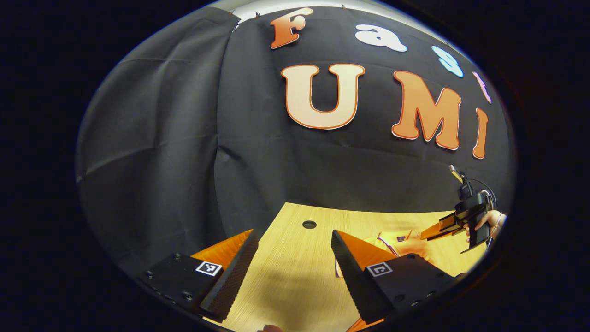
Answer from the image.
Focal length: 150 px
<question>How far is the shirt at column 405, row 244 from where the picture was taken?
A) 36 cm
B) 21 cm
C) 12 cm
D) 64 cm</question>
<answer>A</answer>
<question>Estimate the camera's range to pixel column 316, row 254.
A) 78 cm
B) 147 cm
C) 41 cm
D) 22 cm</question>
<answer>C</answer>
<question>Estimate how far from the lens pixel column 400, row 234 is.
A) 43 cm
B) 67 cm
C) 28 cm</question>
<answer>A</answer>
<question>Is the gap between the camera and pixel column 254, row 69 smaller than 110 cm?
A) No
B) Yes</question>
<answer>B</answer>
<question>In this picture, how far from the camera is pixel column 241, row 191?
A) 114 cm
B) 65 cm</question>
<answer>B</answer>
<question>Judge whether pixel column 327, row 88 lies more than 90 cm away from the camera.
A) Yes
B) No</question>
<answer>B</answer>
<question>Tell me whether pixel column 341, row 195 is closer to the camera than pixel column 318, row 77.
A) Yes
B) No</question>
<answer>B</answer>
